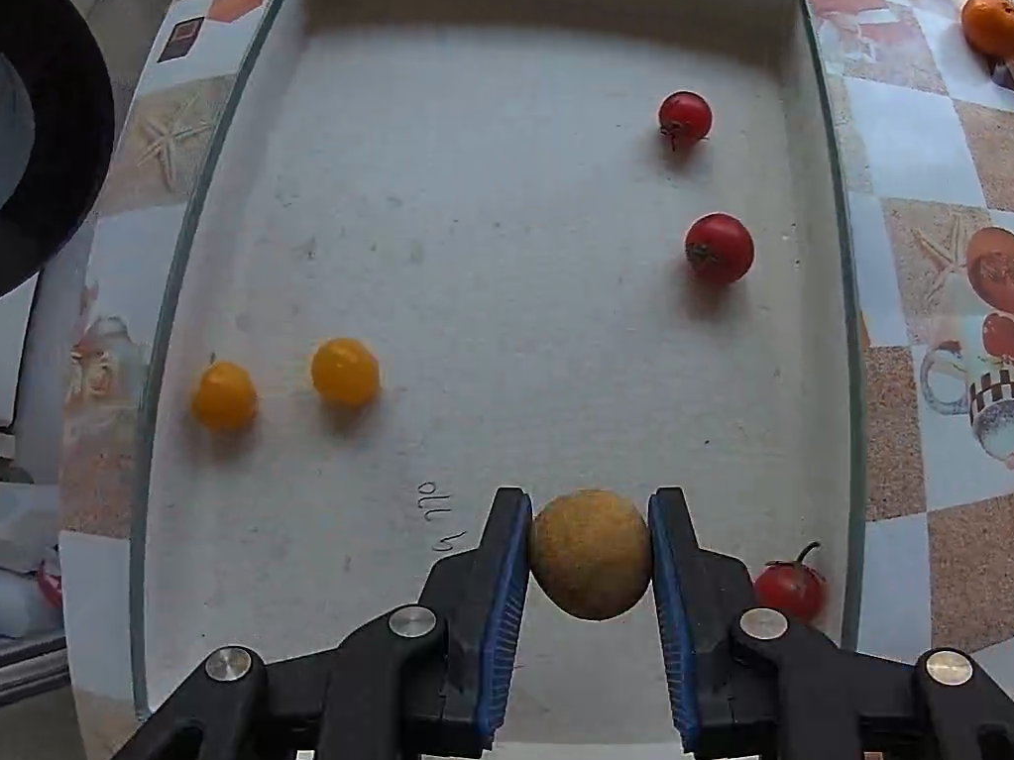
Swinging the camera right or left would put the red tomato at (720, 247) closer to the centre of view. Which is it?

Right

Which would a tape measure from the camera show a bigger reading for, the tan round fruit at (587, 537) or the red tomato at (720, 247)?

The red tomato

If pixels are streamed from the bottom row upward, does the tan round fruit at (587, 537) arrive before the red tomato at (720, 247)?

Yes

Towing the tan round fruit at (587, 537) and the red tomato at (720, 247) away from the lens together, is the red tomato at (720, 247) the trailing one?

No

